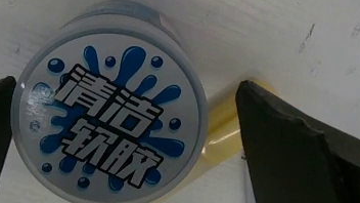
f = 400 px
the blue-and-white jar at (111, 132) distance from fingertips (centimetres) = 2.3
